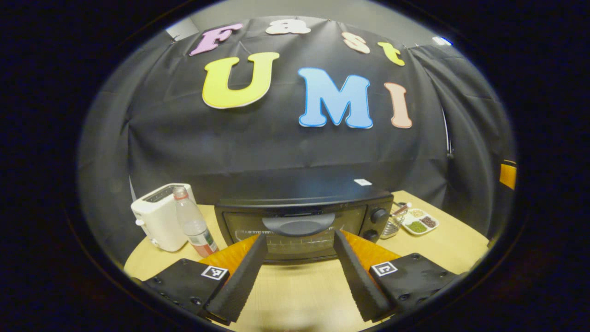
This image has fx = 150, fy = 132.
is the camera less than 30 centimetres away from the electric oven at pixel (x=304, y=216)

Yes

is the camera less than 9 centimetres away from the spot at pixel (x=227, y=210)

No

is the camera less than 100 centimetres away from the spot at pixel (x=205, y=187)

Yes

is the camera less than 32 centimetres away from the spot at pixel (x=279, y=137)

No

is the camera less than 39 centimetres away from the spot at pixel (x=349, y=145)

No

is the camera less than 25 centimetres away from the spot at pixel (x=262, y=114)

No

